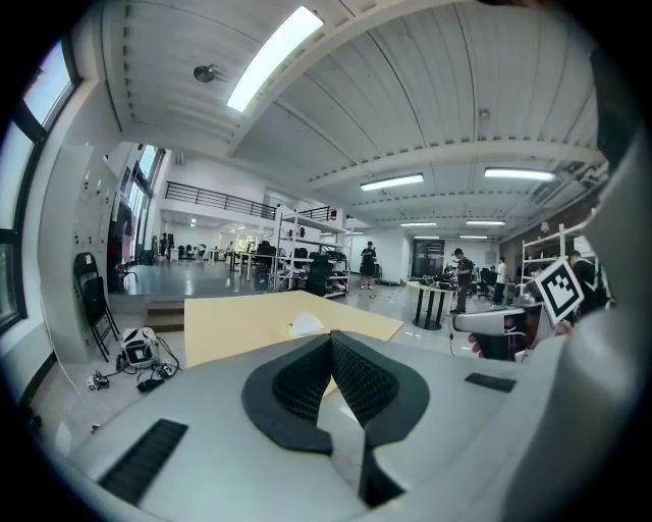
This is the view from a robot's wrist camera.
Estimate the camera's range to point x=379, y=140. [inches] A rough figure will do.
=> 68 in
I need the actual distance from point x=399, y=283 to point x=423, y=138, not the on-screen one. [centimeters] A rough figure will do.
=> 439 cm
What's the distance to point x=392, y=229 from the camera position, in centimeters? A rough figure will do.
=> 494 cm
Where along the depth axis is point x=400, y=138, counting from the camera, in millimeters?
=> 1606 mm
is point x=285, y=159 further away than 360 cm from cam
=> no
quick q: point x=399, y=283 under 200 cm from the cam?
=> no
